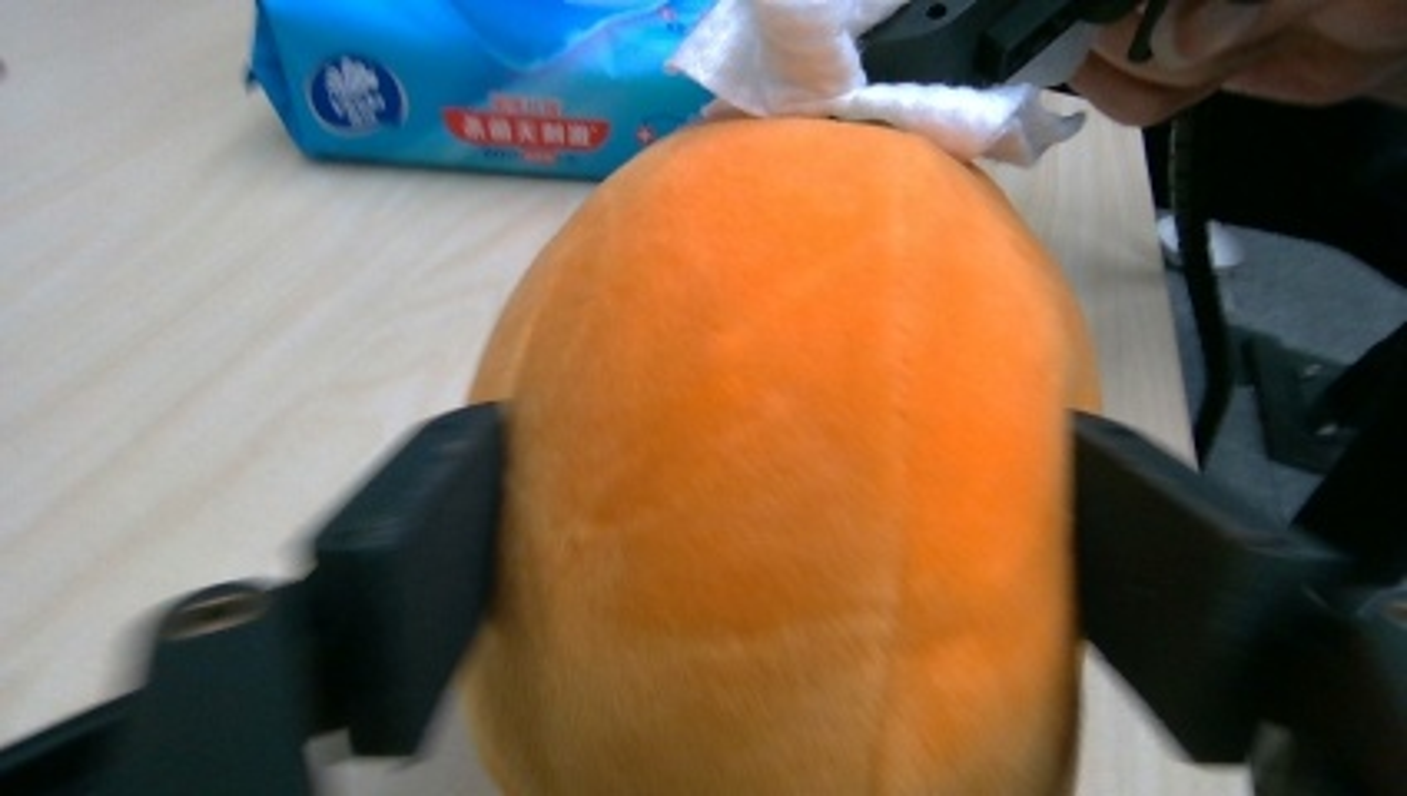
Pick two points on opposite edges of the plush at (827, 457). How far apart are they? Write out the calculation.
Real size ≈ 6.5 cm
Opposite edges: (509, 457), (1066, 457)
Size in the image = 1066 - 509 = 557 px
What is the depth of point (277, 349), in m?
0.220
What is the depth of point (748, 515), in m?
0.071
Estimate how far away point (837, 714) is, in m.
0.066
